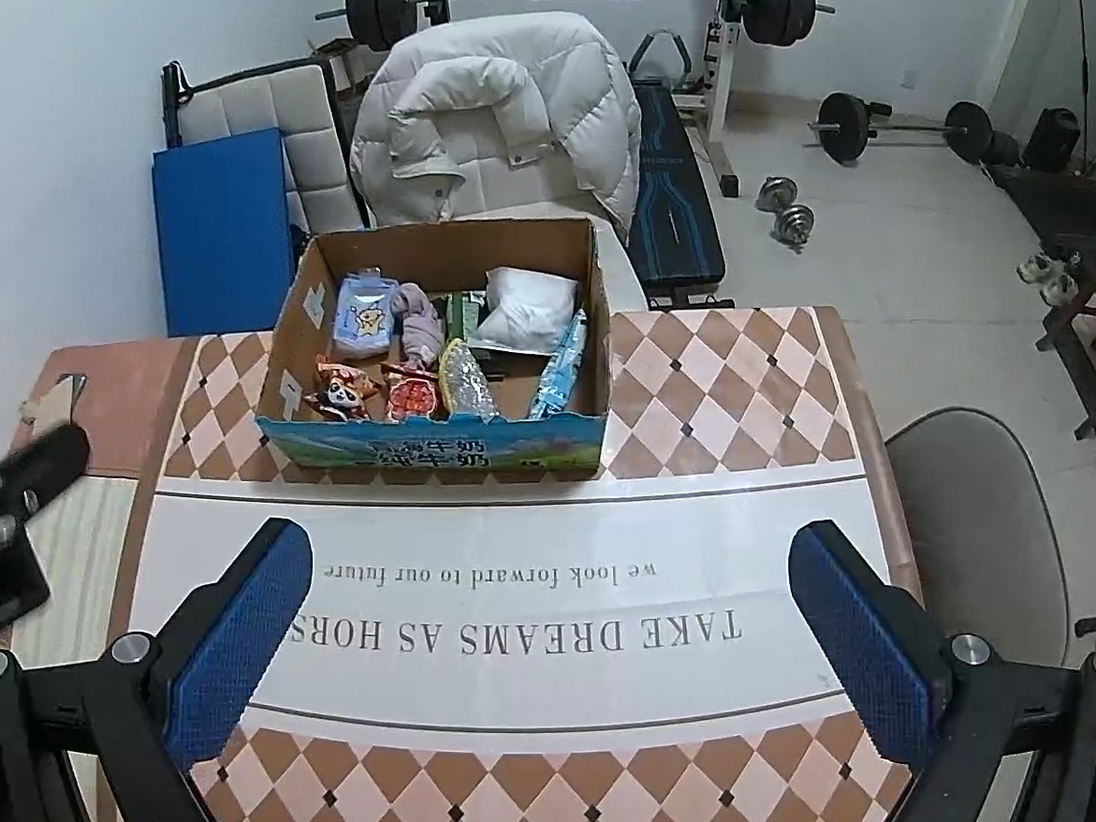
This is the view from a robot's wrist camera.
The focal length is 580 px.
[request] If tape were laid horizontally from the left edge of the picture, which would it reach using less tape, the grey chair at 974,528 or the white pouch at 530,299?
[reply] the white pouch
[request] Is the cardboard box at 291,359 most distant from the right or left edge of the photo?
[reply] right
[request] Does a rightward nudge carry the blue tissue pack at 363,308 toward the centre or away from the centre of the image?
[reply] toward the centre
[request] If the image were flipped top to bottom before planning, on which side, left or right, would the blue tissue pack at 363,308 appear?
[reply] left
